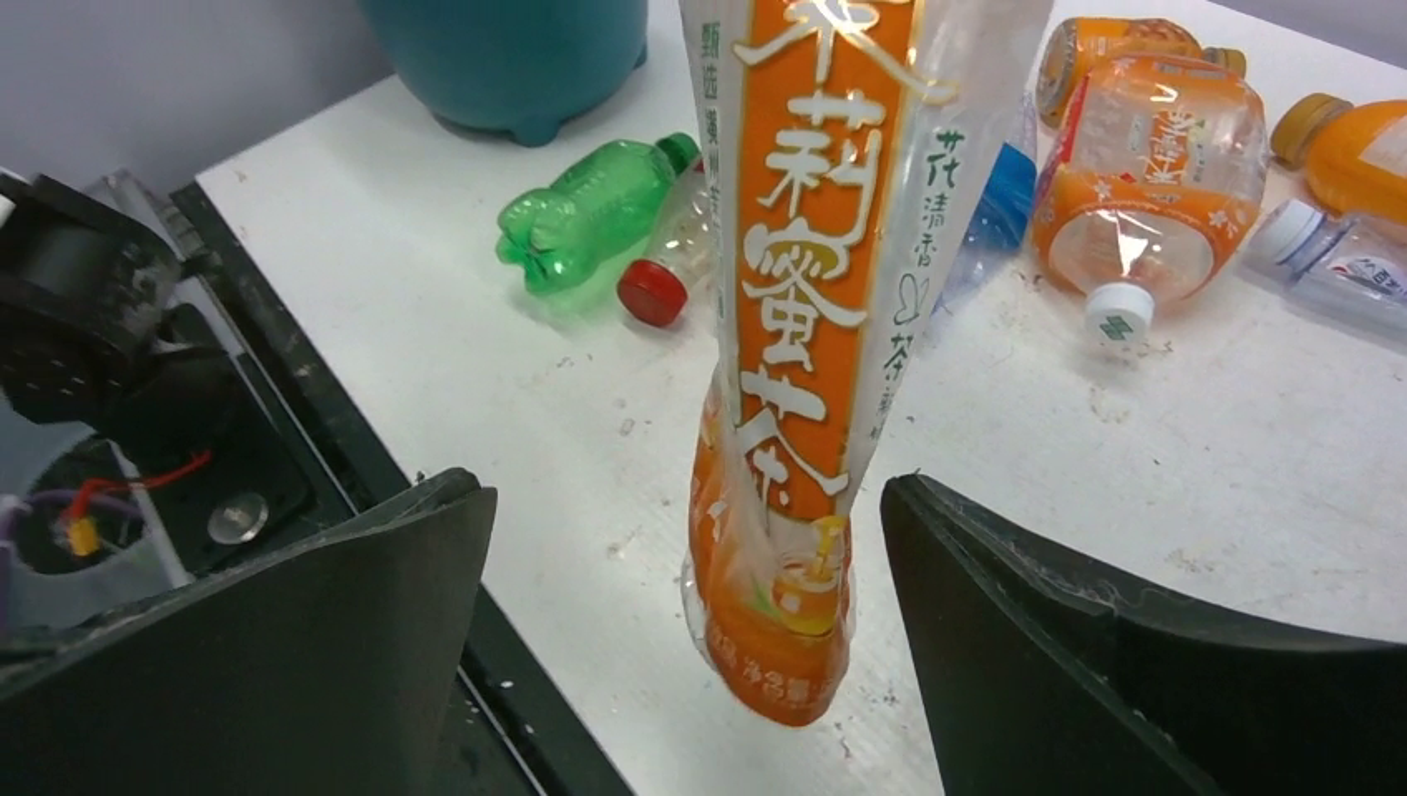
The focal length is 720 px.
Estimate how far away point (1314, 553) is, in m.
0.328
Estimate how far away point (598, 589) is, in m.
0.349
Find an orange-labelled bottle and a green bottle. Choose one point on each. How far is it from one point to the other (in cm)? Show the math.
Orange-labelled bottle: at (1336, 140), depth ≈ 41.8 cm
Green bottle: at (573, 223), depth ≈ 40.9 cm
Offset in the image plane ≈ 44.8 cm
Depth offset = 41.8 - 40.9 = 0.9 cm
Straight-line distance = √(offset in the image plane² + depth offset²) = √(44.8² + 0.9²) = 44.8 cm
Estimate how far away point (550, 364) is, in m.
0.428
